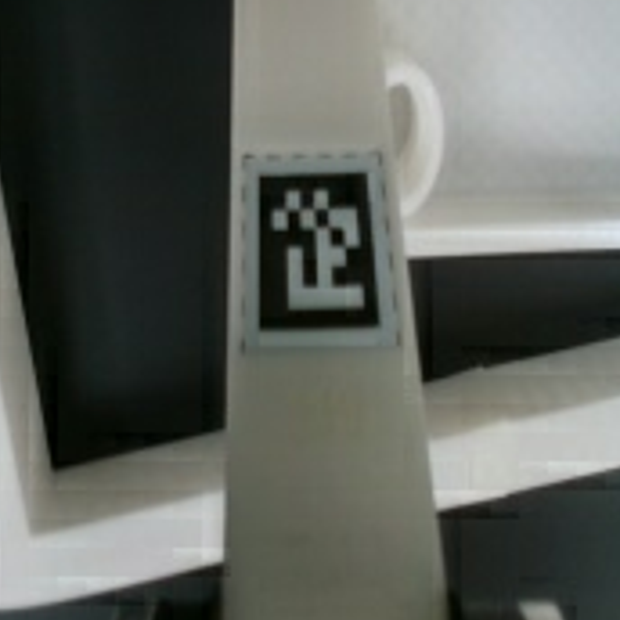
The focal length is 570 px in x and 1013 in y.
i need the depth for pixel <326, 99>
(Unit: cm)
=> Looks like 10.7cm.
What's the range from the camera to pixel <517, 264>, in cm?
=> The depth is 25.4cm.
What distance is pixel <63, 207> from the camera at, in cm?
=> Pixel <63, 207> sits about 22.8cm away.
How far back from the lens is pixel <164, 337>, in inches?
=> It's about 9.5in away.
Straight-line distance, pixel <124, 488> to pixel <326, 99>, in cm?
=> My estimate is 16.9cm.
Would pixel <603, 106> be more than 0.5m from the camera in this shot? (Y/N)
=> N.
